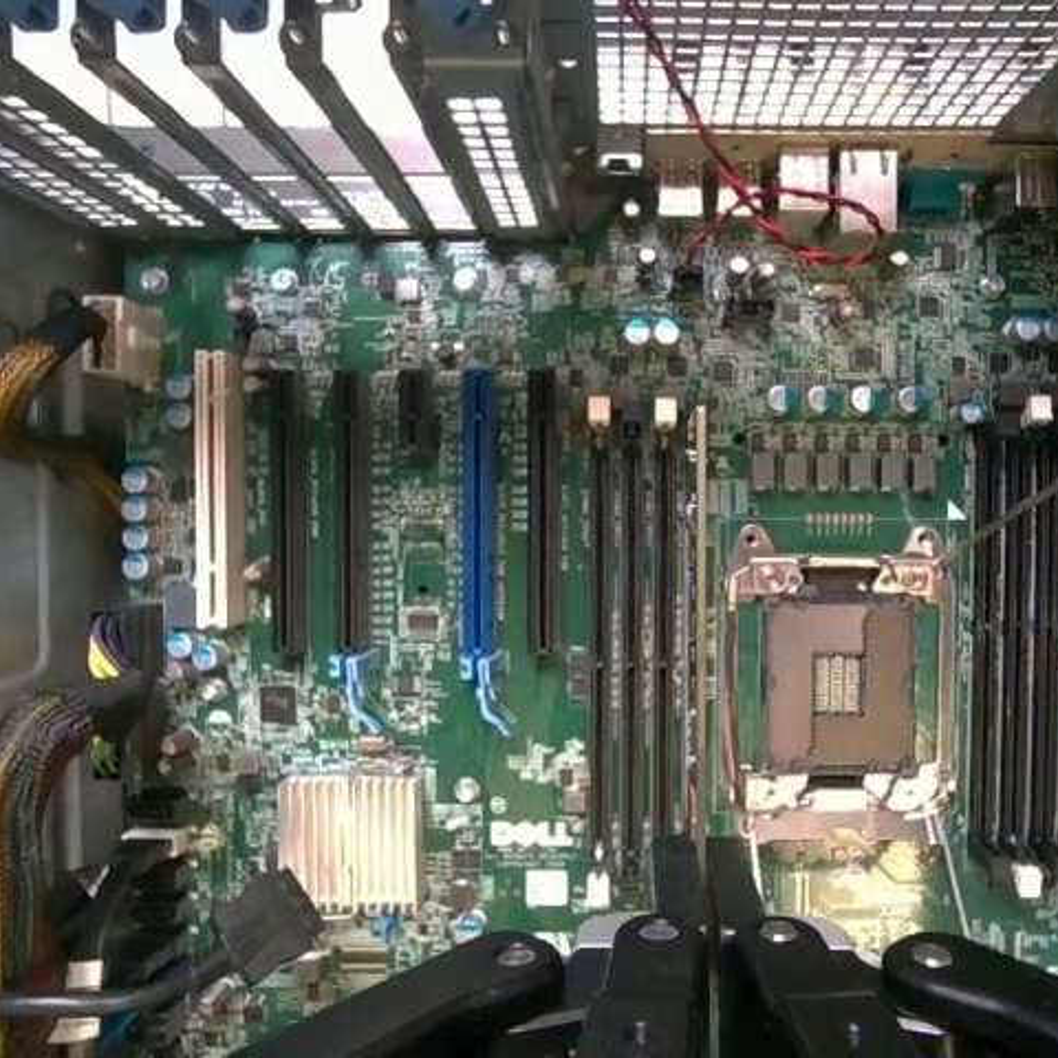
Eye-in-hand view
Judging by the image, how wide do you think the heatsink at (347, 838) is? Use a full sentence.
The heatsink at (347, 838) measures 46 millimetres across.
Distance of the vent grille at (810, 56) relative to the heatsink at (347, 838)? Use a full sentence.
Measured in 3D, the distance from the heatsink at (347, 838) to the vent grille at (810, 56) is 261 millimetres.
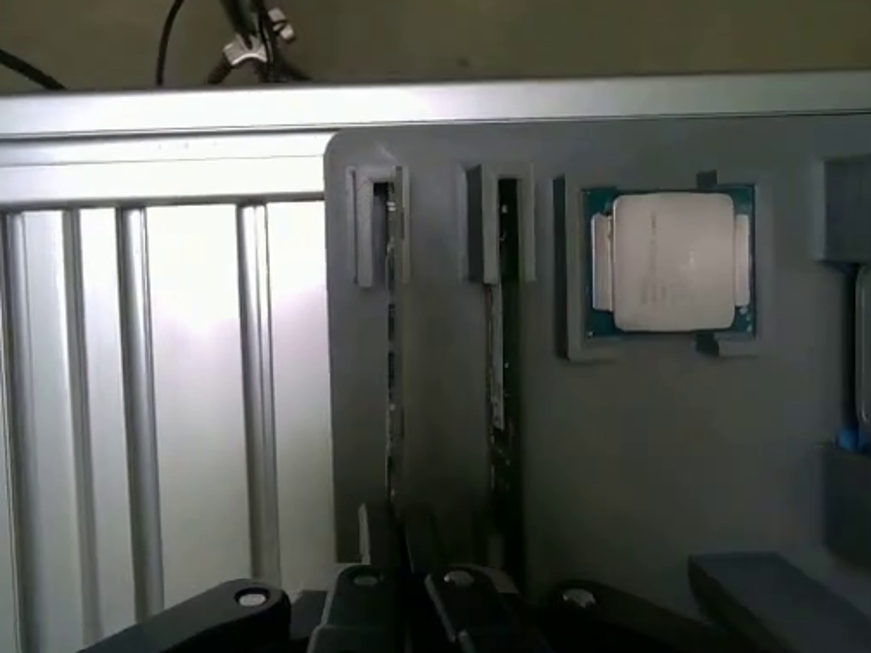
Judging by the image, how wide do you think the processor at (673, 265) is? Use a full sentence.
The processor at (673, 265) measures 51 millimetres across.
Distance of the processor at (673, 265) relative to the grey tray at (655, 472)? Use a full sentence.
Measured in 3D, the distance from the grey tray at (655, 472) to the processor at (673, 265) is 69 millimetres.
